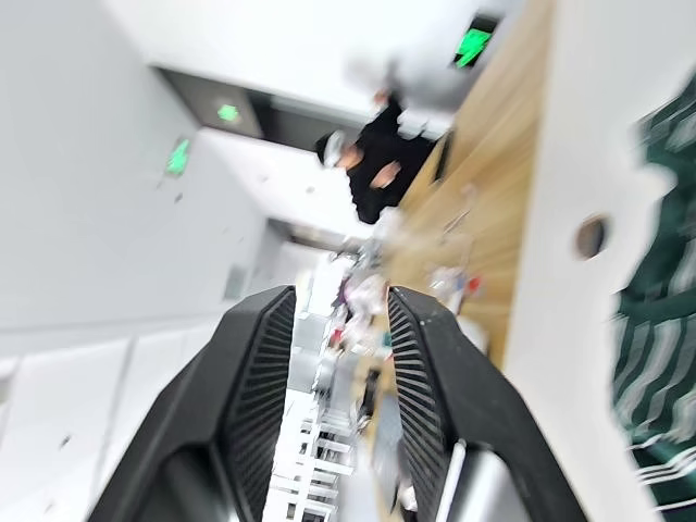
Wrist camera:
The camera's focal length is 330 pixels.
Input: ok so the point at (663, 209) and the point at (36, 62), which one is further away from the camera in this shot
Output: the point at (36, 62)
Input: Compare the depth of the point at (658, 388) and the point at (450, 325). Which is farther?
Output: the point at (658, 388)
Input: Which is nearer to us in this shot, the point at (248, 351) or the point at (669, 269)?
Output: the point at (248, 351)
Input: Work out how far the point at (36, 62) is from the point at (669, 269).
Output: 80.8 inches
